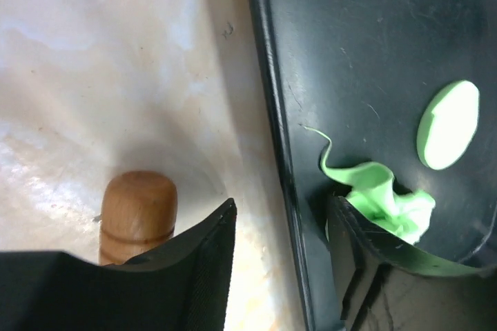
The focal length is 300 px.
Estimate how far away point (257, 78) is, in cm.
13.8
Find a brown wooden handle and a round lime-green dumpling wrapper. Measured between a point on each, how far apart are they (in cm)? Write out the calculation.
Brown wooden handle: pixel (140, 199), depth ≈ 11.2 cm
Round lime-green dumpling wrapper: pixel (449, 121), depth ≈ 20.0 cm
Gap in the image plane ≈ 17.0 cm
Depth gap = 20.0 − 11.2 = 8.8 cm
Straight-line distance = √(gap in the image plane² + depth gap²) = √(17.0² + 8.8²) = 19.1 cm
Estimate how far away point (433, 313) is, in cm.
5.1
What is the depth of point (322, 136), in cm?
16.6
